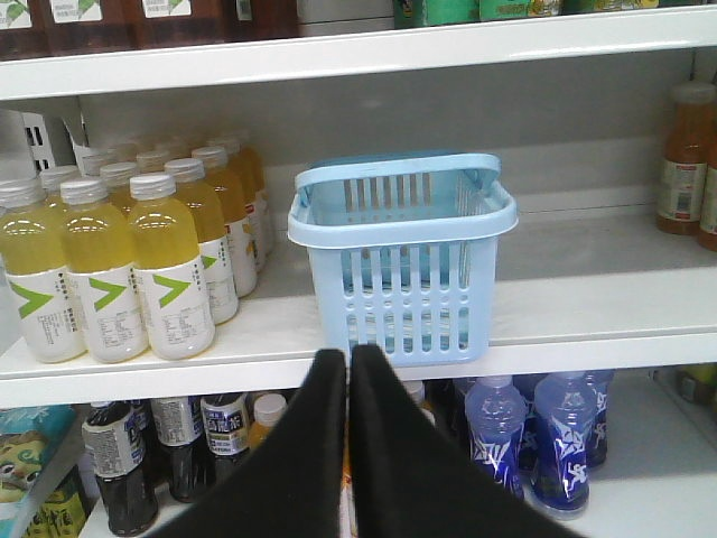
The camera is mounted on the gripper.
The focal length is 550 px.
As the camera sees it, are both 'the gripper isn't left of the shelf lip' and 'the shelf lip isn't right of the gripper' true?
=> no
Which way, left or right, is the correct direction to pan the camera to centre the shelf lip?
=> right
